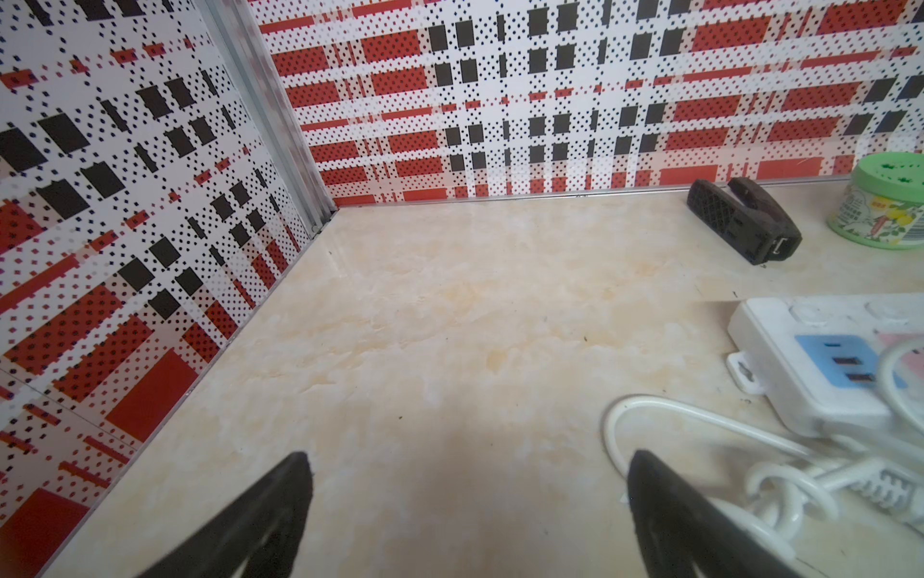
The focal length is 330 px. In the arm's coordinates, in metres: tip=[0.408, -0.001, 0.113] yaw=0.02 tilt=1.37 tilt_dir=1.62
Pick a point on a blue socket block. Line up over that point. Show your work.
Blue socket block: pixel (845, 358)
Going straight down, the gripper lands at: (497, 575)
Error right in the picture ≈ 0.208 m
Error up in the picture ≈ 0.076 m
Picture right, in the arm's axes = (cos(yaw), sin(yaw)) = (cos(0.02), sin(0.02)) = (1.000, 0.020)
Picture up, in the arm's axes = (-sin(yaw), cos(yaw)) = (-0.020, 1.000)
Move = error right · picture right + error up · picture up = 0.208 · (1.000, 0.020) + 0.076 · (-0.020, 1.000) = (0.206, 0.080) m
Target = tip + move = (0.408, -0.001) + (0.206, 0.080) = (0.614, 0.079) m
Length of the move = √(0.206² + 0.080²) = 0.221 m
Lined up to begin with (within 0.02 m)? 0.221 ≥ 0.02, so no
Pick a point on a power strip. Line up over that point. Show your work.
Power strip: pixel (810, 344)
Going straight down, the gripper lands at: (497, 575)
Error right in the picture ≈ 0.197 m
Error up in the picture ≈ 0.086 m
Picture right, in the arm's axes = (cos(yaw), sin(yaw)) = (cos(0.02), sin(0.02)) = (1.000, 0.020)
Picture up, in the arm's axes = (-sin(yaw), cos(yaw)) = (-0.020, 1.000)
Move = error right · picture right + error up · picture up = 0.197 · (1.000, 0.020) + 0.086 · (-0.020, 1.000) = (0.195, 0.090) m
Target = tip + move = (0.408, -0.001) + (0.195, 0.090) = (0.603, 0.089) m
Length of the move = √(0.195² + 0.090²) = 0.215 m
Lined up to begin with (within 0.02 m)? 0.215 ≥ 0.02, so no
